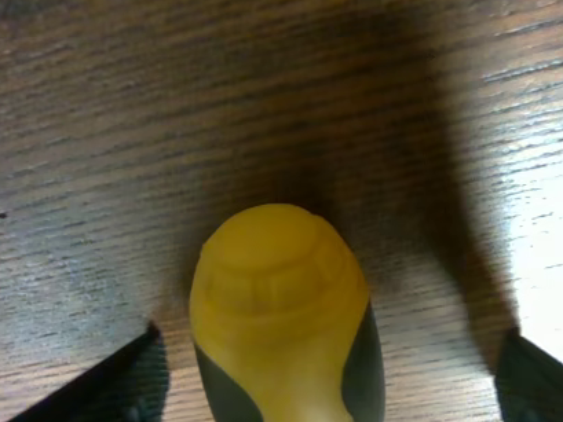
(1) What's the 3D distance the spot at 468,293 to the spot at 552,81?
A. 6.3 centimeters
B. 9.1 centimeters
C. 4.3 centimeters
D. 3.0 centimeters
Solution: C. 4.3 centimeters
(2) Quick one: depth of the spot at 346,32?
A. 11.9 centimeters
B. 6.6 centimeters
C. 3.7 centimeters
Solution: B. 6.6 centimeters
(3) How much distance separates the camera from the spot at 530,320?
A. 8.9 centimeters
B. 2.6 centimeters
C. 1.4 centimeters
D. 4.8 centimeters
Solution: A. 8.9 centimeters
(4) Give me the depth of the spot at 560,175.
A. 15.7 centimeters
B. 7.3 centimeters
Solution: B. 7.3 centimeters
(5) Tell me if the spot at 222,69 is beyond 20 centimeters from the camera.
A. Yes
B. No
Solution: B. No
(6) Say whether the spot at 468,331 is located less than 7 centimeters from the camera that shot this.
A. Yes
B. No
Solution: B. No
